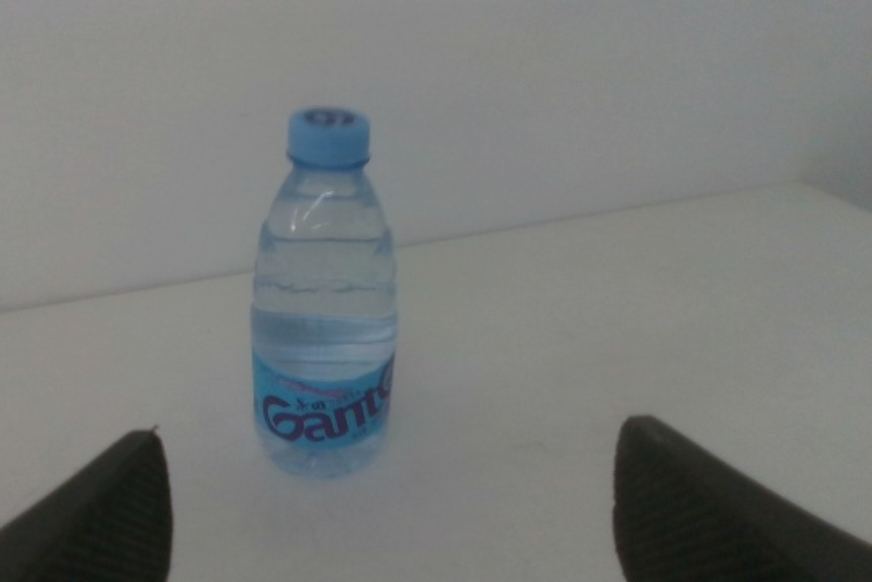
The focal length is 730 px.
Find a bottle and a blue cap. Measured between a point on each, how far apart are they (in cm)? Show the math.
Bottle: at (323, 312), depth: about 29.5 cm
Blue cap: at (327, 128), depth: about 27.0 cm
Offset in the image plane: about 6.9 cm
Depth offset = 29.5 - 27.0 = 2.5 cm
Total distance = sqrt(offset in the image plane^2 + depth offset^2) = sqrt(6.9^2 + 2.5^2) = 7.3 cm
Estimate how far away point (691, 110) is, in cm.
61.3
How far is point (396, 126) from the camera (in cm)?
49.9
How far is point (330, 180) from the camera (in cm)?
28.0
